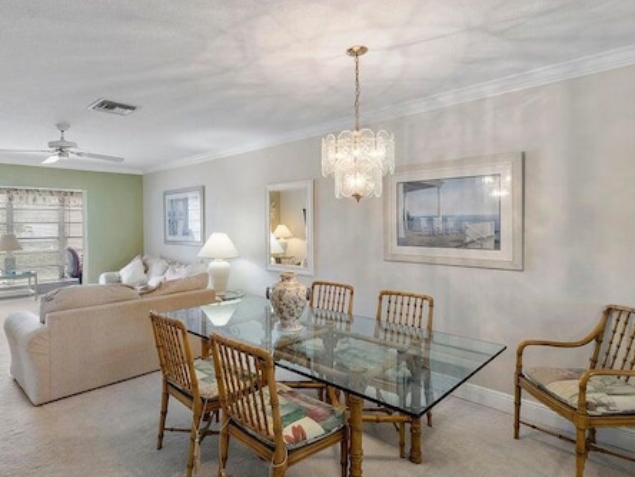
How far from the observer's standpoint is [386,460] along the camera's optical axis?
2.38 m

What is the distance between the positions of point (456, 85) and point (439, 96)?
8.4 inches

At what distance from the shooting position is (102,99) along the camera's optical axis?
9.69ft

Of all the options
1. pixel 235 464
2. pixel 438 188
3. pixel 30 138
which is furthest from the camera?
pixel 30 138

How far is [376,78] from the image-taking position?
9.27 ft

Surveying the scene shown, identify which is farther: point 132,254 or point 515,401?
point 132,254

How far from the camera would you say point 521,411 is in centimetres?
306

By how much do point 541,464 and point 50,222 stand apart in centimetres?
795

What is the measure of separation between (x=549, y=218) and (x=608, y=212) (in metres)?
0.30

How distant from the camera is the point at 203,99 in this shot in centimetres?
310

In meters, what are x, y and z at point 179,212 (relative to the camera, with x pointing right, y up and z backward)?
(-2.24, 0.42, -6.01)

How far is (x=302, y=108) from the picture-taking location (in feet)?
11.3

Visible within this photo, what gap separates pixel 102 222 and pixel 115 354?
4029mm

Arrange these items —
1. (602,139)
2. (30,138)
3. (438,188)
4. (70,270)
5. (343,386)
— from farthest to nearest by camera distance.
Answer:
(70,270), (30,138), (438,188), (602,139), (343,386)

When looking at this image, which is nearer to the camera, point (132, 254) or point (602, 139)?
point (602, 139)

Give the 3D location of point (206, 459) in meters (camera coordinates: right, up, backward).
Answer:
(-0.66, -1.29, -2.26)

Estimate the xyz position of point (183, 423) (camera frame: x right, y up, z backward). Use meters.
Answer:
(-0.94, -1.27, -2.63)

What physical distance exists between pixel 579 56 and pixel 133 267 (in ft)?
19.4

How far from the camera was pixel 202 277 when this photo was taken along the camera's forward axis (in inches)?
151

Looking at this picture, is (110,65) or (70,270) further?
(70,270)

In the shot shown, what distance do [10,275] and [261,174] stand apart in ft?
16.5

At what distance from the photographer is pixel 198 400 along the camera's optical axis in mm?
2011

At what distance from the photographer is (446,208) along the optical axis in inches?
129
